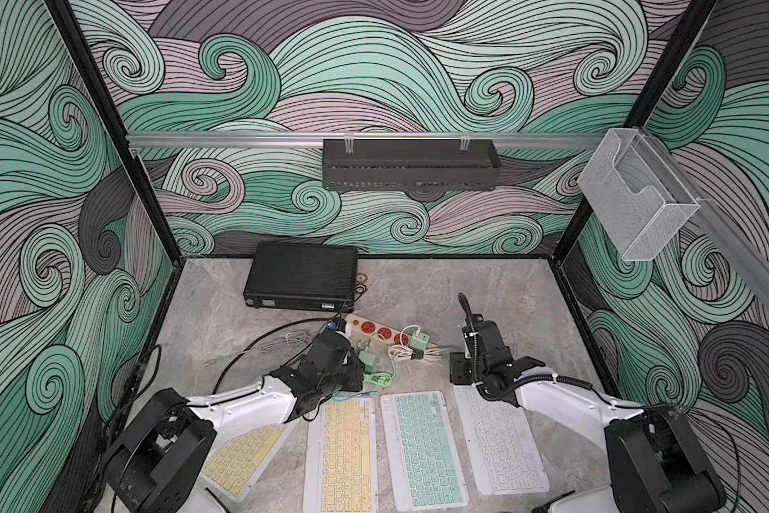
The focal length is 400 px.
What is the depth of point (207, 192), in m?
1.109
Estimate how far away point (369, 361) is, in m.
0.974
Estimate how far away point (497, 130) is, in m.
0.973
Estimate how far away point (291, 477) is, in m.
0.829
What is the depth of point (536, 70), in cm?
87.1
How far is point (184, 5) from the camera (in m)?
0.780
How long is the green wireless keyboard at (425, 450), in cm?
24.3
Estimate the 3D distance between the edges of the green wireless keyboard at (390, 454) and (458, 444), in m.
0.148
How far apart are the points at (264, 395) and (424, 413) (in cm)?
46.0
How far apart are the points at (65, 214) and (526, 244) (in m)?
1.202
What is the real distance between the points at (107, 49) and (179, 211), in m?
0.424
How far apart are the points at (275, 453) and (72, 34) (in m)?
0.932
